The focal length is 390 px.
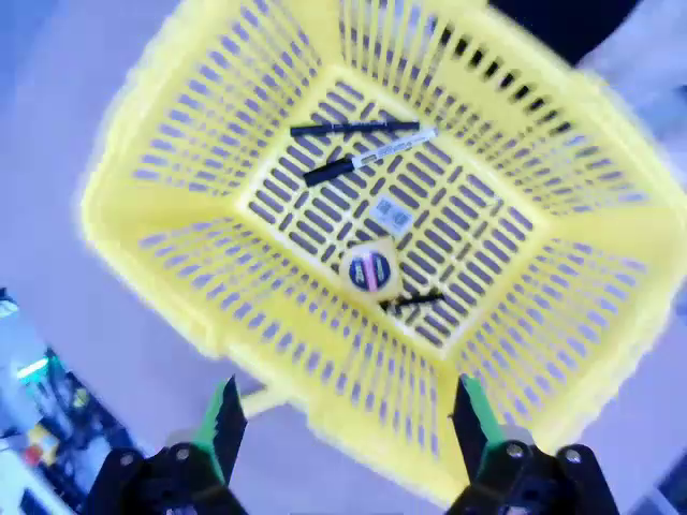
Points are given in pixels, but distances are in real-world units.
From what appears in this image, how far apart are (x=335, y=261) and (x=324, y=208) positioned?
2.11 inches

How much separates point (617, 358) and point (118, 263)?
0.32m

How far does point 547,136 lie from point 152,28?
0.45 m

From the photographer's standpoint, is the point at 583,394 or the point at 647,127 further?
the point at 647,127

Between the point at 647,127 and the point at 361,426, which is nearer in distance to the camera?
the point at 361,426

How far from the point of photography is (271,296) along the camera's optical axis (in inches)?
11.67

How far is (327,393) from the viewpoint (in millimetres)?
233

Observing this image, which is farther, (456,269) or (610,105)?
(456,269)

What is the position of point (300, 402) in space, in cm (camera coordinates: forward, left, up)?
(22.3, 2.6, -8.2)

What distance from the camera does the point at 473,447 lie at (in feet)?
0.39

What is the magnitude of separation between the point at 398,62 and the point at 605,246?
221 millimetres

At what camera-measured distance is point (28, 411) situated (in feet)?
2.18

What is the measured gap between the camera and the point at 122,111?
0.20 metres

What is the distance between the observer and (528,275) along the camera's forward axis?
348 millimetres

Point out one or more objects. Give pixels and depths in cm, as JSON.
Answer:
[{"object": "round yellow tape measure", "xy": [370, 269], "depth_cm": 37.2}, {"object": "black marker", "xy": [354, 128], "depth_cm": 36.3}, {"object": "yellow basket", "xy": [194, 119], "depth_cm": 25.8}]

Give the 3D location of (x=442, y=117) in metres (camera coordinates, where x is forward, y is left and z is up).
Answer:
(0.325, -0.089, 0.133)

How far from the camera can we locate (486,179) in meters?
0.36

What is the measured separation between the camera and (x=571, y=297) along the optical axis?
10.61 inches
